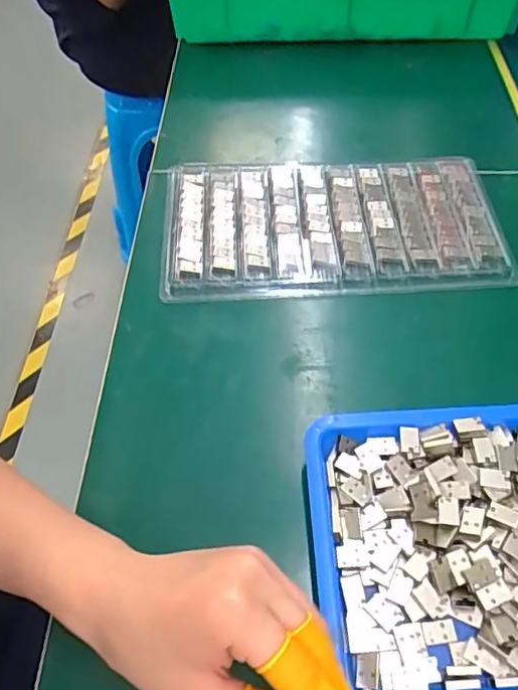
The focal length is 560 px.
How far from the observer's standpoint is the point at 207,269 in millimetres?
480

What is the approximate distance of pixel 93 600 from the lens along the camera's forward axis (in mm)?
258

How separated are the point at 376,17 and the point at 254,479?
589 mm

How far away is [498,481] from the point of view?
1.087ft

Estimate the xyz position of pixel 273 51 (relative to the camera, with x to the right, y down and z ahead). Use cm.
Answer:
(1.9, -37.5, 74.4)

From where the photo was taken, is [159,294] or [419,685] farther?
[159,294]

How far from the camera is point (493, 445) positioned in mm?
346

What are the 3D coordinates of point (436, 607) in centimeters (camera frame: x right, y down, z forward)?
(9.9, 14.7, 30.3)

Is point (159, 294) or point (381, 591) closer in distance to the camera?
point (381, 591)

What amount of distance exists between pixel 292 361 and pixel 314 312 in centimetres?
5.3

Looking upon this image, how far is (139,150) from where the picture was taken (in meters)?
1.422

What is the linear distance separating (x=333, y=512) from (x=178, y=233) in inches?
11.35

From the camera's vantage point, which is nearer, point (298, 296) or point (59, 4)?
point (298, 296)

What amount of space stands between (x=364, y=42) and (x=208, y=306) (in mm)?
469

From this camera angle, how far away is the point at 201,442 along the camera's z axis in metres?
0.391

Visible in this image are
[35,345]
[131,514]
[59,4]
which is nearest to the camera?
[131,514]

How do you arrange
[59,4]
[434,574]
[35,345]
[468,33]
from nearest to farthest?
[434,574], [468,33], [59,4], [35,345]

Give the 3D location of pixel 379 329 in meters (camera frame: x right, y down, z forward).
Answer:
(0.096, -0.012, 0.443)

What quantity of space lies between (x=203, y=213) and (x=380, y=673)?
39.6 centimetres

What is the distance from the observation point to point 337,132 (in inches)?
27.75

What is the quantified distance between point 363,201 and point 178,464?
0.984 feet

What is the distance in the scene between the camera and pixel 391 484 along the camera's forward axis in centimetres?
34.7

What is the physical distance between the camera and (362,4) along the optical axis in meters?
0.673
